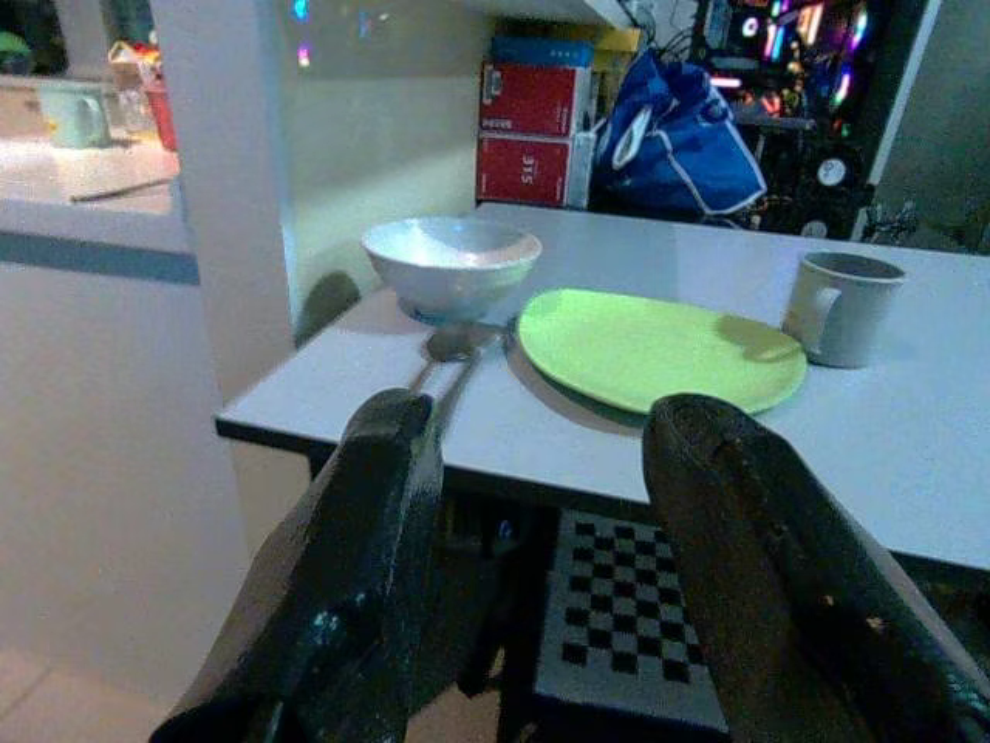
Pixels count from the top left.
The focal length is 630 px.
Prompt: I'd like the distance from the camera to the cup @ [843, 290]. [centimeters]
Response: 46.4 cm.

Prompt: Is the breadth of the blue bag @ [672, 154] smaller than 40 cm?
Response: Yes

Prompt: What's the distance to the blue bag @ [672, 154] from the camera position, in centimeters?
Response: About 96.2 cm.

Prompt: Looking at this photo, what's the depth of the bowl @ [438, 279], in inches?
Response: The depth is 18.9 in.

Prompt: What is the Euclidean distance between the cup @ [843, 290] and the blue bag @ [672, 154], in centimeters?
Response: I'd say 56.7 cm.

